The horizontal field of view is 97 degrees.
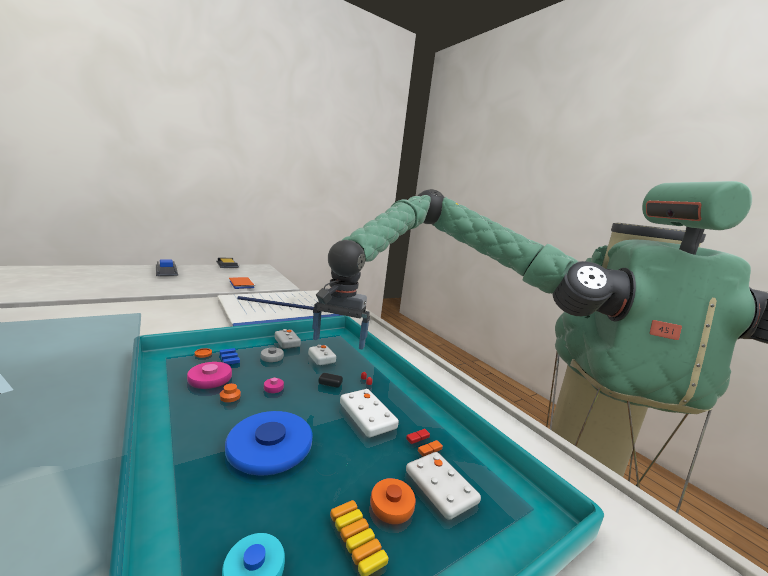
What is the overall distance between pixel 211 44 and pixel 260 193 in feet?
3.108

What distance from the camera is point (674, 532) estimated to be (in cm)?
60.0

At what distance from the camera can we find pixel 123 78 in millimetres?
2008

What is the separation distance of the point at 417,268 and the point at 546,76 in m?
1.912

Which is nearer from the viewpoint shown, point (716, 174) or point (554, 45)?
point (716, 174)

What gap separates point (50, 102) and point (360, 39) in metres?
2.048

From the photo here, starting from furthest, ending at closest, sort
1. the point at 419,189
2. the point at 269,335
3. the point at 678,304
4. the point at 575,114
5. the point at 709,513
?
the point at 419,189 → the point at 575,114 → the point at 709,513 → the point at 269,335 → the point at 678,304

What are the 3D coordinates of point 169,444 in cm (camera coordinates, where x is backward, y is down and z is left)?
(-64.4, 29.5, 40.4)

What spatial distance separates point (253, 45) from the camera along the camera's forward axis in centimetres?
230.6

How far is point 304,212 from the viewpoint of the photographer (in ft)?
9.237

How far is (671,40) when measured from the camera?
1.769 m

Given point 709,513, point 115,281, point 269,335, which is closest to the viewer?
point 269,335

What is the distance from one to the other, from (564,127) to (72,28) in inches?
114.72

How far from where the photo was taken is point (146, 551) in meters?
0.460

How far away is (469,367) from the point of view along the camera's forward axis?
9.078 ft

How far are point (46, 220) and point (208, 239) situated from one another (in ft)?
2.795

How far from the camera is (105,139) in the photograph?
204.0 centimetres

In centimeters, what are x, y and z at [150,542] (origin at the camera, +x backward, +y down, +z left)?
(-47.2, 35.1, 32.2)

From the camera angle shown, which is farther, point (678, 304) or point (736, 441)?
point (736, 441)

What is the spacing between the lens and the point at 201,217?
2425 millimetres

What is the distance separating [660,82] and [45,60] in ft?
10.748

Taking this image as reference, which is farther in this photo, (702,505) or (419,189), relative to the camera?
(419,189)

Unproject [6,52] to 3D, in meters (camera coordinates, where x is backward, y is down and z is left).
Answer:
(-1.747, -1.203, 1.928)
